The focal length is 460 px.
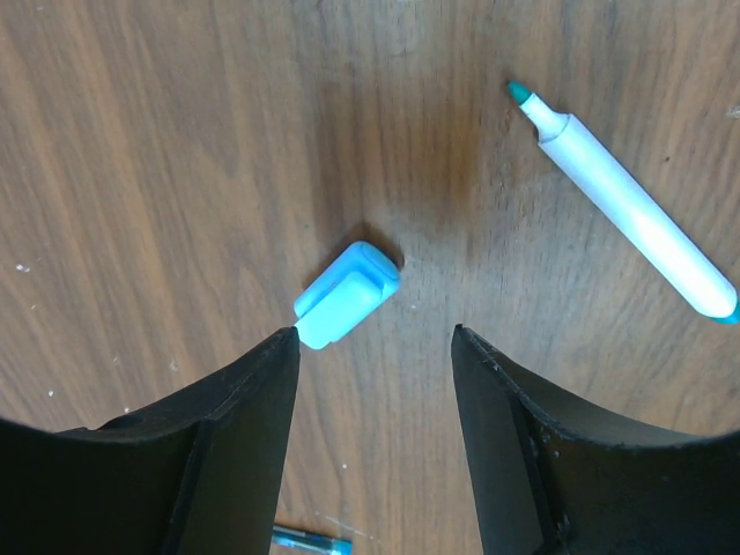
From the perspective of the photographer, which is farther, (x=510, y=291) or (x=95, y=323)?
(x=95, y=323)

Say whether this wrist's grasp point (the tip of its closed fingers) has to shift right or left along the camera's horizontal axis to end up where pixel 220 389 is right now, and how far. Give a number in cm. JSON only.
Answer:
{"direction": "left", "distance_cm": 3.2}

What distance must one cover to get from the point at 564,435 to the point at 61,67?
190 mm

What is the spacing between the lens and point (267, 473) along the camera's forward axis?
0.365 feet

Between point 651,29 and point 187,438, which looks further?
point 651,29

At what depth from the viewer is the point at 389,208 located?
16.3 centimetres

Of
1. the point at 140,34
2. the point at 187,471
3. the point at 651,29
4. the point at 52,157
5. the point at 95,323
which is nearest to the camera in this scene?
the point at 187,471

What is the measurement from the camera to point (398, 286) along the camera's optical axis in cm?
16.7

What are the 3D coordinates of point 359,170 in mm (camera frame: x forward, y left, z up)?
(157, 7, 39)

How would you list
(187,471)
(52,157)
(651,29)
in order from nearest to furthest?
1. (187,471)
2. (651,29)
3. (52,157)

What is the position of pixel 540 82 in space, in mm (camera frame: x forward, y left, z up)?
(134, -48, 60)

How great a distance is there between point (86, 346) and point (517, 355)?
20.9cm

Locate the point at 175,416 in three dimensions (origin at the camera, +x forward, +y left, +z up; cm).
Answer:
(7.8, 3.5, -2.3)

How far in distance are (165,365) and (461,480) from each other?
0.161 meters

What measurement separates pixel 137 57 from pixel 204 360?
13.2cm

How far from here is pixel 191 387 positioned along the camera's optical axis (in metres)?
0.096

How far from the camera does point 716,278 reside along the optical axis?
5.85 inches

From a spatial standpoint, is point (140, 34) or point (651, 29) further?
point (140, 34)

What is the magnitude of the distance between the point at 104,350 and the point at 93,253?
5.8 centimetres

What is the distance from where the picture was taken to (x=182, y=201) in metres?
0.175

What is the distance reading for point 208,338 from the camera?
0.210 meters

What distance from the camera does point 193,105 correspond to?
0.154 meters

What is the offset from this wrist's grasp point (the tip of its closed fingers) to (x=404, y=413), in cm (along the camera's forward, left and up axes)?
(6.5, -1.3, -4.3)

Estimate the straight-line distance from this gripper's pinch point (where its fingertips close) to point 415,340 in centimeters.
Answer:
4.6

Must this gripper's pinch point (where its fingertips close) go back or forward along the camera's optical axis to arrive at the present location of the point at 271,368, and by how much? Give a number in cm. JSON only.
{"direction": "back", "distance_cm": 3.5}

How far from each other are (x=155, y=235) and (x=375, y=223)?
3.61 inches

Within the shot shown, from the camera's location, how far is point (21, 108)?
16.5cm
